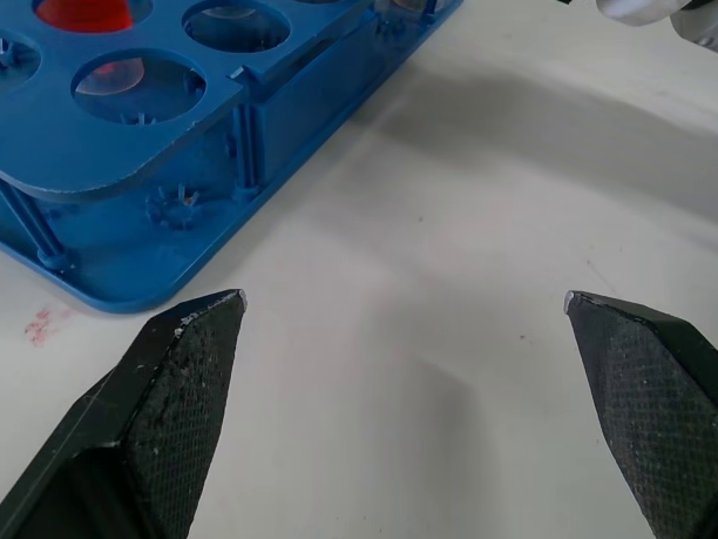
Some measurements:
- the spot at pixel (141, 347) z distance from camera: 69 mm
- the spot at pixel (7, 167) range from camera: 99 mm
- depth to the spot at pixel (175, 503): 67 mm
- the spot at pixel (696, 223) depth from viewpoint: 182 mm
- the spot at pixel (330, 386) distance from lens: 123 mm
- the spot at pixel (40, 92) distance from viewpoint: 113 mm
